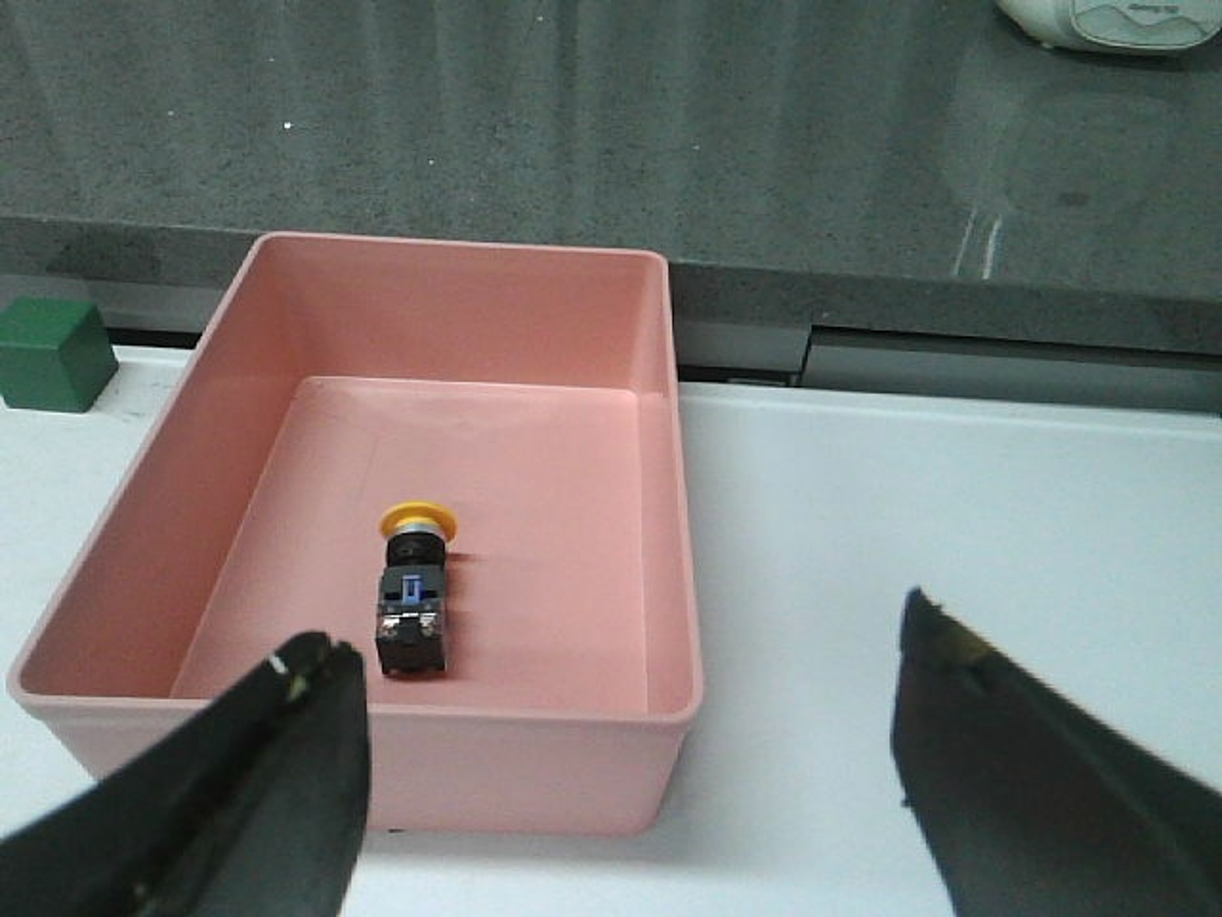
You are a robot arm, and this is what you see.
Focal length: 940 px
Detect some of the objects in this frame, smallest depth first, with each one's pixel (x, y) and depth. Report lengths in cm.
green block: [54, 354], 55.0 cm
pink plastic bin: [529, 392], 60.6 cm

